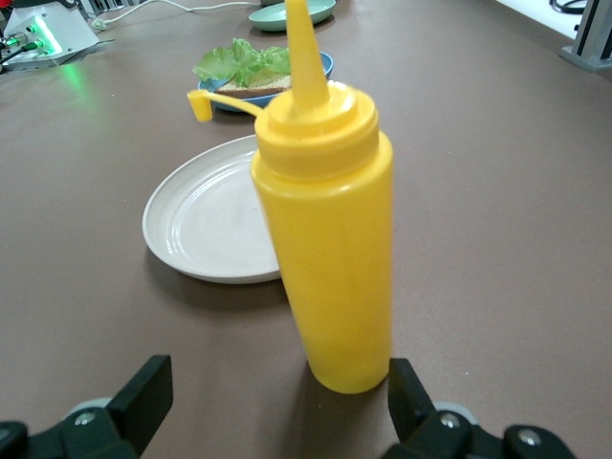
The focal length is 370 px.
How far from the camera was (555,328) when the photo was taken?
207mm

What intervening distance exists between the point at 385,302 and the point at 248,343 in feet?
0.360

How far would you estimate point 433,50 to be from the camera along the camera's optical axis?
22.93 inches

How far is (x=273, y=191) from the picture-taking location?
110 mm

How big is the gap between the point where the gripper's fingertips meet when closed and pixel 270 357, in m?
0.059

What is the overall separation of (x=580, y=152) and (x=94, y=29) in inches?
52.83

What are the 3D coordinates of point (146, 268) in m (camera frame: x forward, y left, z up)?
(0.295, 0.129, -0.030)

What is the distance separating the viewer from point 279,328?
0.768 ft

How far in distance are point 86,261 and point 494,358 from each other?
31.4 centimetres

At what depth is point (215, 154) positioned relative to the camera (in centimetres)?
37.3

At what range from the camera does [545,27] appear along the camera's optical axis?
589 mm

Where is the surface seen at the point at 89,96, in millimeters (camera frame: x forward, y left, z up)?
(652, 390, 240)

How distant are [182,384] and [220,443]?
0.044 m

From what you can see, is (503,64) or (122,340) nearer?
(122,340)

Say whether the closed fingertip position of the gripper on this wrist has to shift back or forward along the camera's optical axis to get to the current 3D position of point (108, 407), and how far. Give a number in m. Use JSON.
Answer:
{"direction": "back", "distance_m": 0.050}

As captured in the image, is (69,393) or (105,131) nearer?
(69,393)

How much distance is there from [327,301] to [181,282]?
6.77 inches

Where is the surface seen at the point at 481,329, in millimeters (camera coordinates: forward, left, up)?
(213, -100, -57)

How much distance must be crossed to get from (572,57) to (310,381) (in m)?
0.536

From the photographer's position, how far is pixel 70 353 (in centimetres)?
24.3

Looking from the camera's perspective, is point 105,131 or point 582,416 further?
point 105,131

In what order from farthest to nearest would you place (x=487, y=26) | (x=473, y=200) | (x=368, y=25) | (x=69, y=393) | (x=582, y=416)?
1. (x=368, y=25)
2. (x=487, y=26)
3. (x=473, y=200)
4. (x=69, y=393)
5. (x=582, y=416)

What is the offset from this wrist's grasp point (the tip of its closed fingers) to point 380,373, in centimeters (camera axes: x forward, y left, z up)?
(2.2, -4.7, -1.2)

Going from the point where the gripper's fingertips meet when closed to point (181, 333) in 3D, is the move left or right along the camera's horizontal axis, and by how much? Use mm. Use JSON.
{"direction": "left", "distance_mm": 73}

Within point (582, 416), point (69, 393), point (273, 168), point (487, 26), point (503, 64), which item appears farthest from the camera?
point (487, 26)

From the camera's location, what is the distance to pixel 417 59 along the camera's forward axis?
0.560m

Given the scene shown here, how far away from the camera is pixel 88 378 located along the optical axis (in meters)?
0.227
